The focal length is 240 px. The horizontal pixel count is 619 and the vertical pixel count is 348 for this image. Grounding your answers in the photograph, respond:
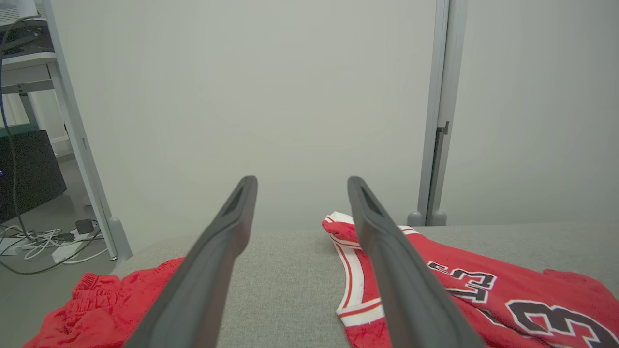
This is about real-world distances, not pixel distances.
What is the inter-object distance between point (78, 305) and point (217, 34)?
23.09 inches

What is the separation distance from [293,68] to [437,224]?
0.60 meters

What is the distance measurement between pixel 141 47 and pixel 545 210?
1.21 metres

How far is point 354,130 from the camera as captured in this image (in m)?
0.63

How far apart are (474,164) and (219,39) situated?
746 millimetres

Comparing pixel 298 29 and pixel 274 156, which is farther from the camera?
pixel 274 156

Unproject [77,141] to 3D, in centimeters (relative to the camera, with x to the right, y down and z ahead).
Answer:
(-74.6, -9.2, 73.2)

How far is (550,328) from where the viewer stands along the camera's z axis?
0.19 metres

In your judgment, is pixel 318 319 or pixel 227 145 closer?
pixel 318 319

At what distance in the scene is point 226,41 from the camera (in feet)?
1.90

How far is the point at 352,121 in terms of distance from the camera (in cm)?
62.5

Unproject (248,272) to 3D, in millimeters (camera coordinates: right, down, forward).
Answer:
(-86, 144, 331)

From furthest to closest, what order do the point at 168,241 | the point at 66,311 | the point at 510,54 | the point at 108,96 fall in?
the point at 108,96 > the point at 510,54 > the point at 168,241 > the point at 66,311

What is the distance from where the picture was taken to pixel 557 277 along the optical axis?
0.835 ft

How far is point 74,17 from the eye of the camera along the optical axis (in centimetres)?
57.3

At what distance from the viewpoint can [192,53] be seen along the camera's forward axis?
0.59m

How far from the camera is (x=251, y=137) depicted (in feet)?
2.15

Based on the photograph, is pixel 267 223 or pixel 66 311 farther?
pixel 267 223

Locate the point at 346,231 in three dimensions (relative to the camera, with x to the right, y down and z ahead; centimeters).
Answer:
(5.3, 8.8, 33.8)

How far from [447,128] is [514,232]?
31.2 centimetres

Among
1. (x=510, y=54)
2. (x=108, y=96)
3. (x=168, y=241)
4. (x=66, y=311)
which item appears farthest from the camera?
(x=108, y=96)

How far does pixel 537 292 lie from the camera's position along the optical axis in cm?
22.3

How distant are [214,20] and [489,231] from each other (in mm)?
737
